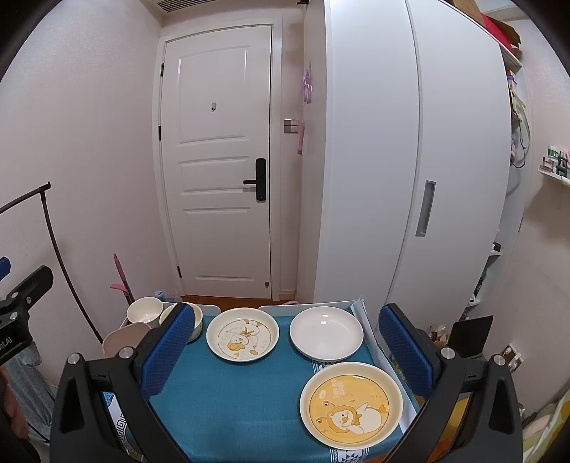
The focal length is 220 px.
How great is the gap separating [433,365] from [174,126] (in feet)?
4.770

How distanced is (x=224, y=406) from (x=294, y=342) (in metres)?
0.214

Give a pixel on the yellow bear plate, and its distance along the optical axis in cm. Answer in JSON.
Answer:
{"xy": [351, 404], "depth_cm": 32.4}

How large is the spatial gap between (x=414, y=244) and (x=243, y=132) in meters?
1.041

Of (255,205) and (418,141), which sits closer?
(418,141)

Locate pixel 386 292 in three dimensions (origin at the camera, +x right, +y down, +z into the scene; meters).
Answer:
(0.390, 0.200, 0.777)

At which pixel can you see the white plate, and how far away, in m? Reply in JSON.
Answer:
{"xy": [326, 336], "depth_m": 0.497}

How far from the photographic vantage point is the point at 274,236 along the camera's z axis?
1454mm

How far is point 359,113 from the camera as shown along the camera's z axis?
0.511m

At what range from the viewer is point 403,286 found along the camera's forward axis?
2.497 feet

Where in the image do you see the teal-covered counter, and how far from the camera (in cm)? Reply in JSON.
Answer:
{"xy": [235, 402], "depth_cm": 34.0}

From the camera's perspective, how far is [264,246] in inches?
58.54

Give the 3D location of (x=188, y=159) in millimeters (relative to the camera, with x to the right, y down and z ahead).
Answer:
(-594, -499, 1182)

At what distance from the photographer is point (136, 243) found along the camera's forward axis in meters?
1.111

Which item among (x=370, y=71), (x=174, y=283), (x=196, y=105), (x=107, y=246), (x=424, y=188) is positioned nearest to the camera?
(x=370, y=71)

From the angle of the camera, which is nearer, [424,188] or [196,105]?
[424,188]

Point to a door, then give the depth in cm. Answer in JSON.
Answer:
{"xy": [217, 160], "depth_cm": 120.3}

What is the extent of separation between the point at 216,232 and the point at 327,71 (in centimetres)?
119.9

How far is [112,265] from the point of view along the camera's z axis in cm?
89.2

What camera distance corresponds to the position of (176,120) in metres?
1.060

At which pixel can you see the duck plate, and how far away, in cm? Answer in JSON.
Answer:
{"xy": [241, 337], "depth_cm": 49.5}

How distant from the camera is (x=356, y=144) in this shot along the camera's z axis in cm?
55.3
